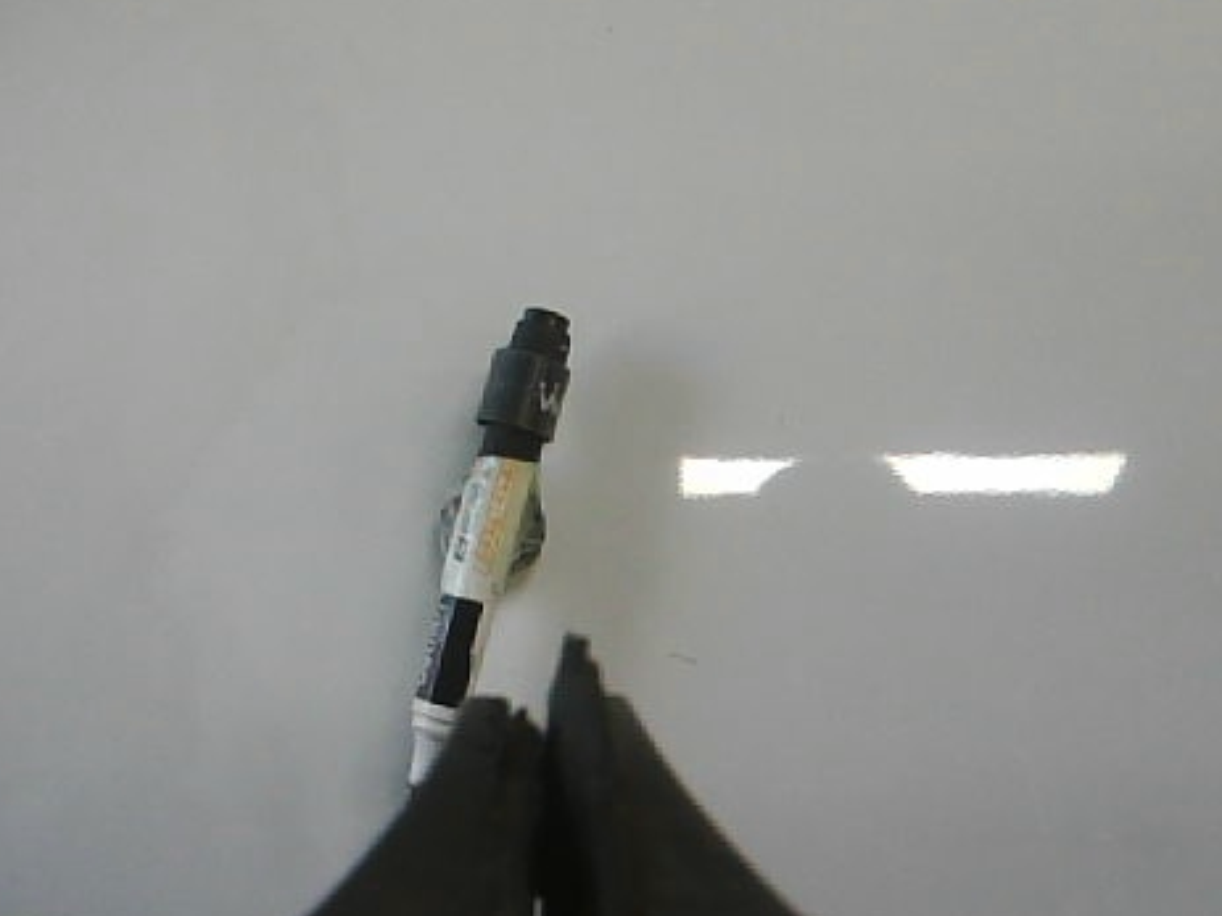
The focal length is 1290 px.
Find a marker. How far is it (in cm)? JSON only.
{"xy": [529, 373], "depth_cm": 34.5}
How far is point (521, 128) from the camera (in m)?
0.382
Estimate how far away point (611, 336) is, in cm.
37.4
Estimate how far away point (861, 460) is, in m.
0.365
